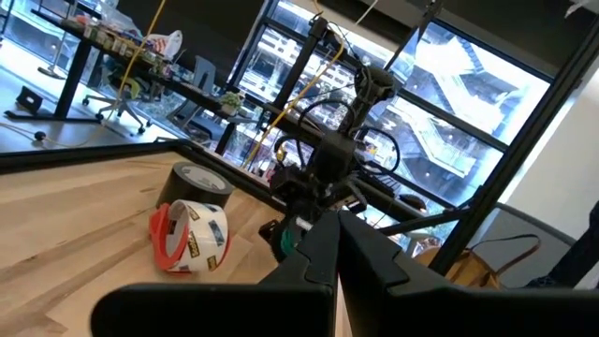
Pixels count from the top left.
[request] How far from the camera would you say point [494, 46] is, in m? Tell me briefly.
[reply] Looks like 3.24 m.
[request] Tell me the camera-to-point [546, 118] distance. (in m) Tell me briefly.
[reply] Roughly 0.68 m.
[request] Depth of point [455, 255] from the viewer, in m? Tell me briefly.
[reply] 0.74 m or so.
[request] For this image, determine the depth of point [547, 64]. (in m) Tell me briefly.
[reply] Around 3.18 m.
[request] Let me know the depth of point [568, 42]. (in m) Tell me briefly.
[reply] That's 3.13 m.
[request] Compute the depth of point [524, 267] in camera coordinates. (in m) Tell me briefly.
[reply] The depth is 1.35 m.
